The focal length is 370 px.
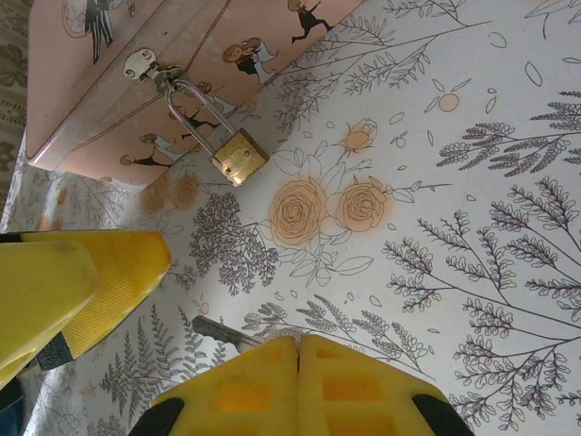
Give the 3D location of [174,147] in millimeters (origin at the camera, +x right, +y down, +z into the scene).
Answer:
(-87, -53, 277)

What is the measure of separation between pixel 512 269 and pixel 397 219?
0.175 feet

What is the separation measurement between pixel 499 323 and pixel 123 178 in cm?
27.1

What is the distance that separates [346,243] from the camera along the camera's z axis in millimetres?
193

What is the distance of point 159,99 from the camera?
23.2 centimetres

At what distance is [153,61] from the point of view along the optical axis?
0.205m

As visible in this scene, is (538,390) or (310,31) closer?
(538,390)

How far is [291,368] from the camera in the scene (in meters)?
0.073

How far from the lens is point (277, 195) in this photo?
22.7 centimetres

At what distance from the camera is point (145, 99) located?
0.228 meters

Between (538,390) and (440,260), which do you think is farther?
(440,260)

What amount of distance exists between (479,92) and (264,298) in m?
0.155

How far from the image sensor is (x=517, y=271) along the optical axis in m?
0.146

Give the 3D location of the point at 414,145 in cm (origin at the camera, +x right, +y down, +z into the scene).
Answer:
(6.1, -3.6, 18.1)

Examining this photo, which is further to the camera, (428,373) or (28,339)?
(428,373)

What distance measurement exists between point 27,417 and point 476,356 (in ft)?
1.361

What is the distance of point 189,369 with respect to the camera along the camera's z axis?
24.2 centimetres

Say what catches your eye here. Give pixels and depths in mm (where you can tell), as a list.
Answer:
- key (224,332)
- brass padlock (237,158): 226 mm
